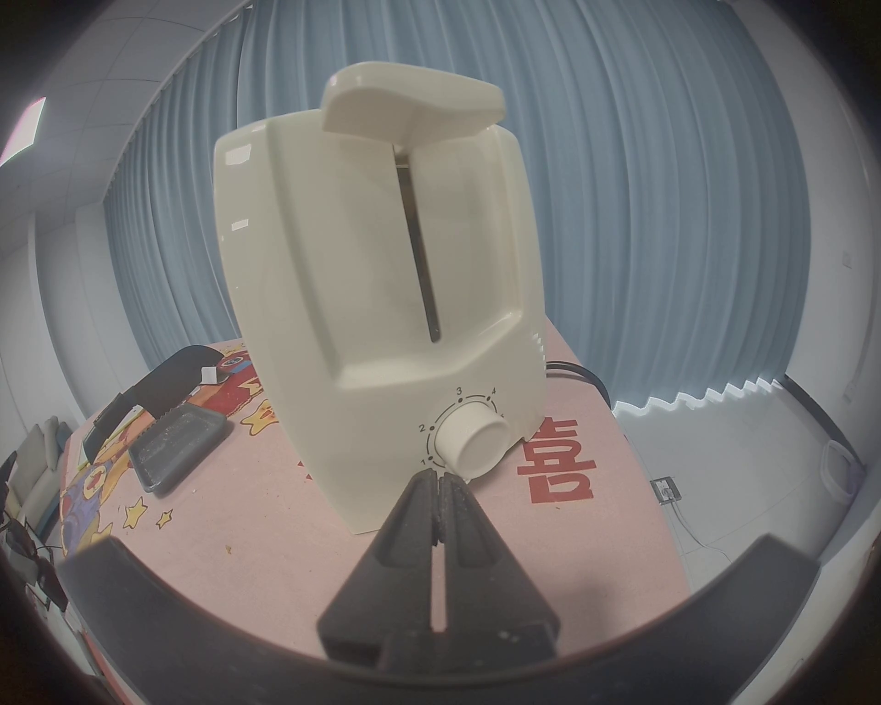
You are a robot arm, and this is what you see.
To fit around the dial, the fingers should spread three centimetres.
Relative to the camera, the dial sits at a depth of eight centimetres.
